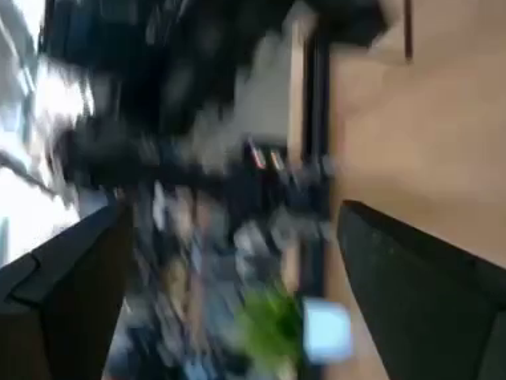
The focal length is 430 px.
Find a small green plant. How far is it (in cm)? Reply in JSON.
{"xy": [271, 315], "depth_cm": 59.0}
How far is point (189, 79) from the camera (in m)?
0.293
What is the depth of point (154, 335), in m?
2.110
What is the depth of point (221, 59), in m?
0.270
